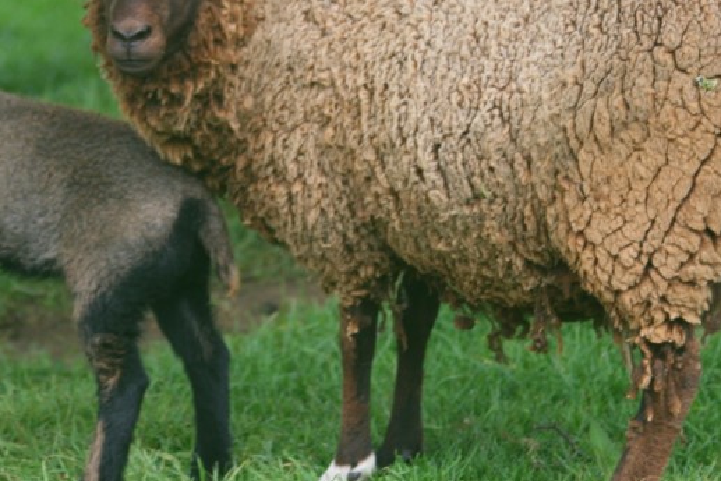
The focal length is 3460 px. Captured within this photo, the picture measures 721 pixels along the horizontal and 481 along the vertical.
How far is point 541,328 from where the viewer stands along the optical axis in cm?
1046

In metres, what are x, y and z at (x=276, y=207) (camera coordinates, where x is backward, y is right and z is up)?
(-11.16, -0.27, 0.11)

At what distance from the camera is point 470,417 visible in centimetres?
1216

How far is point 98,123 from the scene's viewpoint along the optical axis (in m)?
11.7

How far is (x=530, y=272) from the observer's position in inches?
402

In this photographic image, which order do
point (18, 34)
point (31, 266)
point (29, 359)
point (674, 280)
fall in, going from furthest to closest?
point (18, 34) > point (29, 359) > point (31, 266) > point (674, 280)

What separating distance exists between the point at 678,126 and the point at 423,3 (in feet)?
4.42

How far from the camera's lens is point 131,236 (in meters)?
10.9

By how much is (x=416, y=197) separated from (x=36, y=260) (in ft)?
5.09

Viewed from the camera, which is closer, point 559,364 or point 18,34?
point 559,364

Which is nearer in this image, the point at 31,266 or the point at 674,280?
the point at 674,280

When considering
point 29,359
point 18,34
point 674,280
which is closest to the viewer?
point 674,280

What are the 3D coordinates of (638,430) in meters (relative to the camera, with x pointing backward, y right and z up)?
(-9.84, 0.78, -0.54)

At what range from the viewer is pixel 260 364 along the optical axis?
13.2 m

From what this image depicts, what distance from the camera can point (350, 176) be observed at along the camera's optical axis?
10726mm

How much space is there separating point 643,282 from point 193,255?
6.53 ft

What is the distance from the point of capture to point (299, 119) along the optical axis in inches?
431

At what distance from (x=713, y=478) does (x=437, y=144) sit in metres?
1.37

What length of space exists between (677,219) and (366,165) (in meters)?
1.35

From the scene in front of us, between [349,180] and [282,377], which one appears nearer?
[349,180]

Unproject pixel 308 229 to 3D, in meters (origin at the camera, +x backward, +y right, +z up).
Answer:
(-11.00, -0.16, 0.04)

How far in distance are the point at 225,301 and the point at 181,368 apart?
3.82 feet

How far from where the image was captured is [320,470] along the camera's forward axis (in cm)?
1131
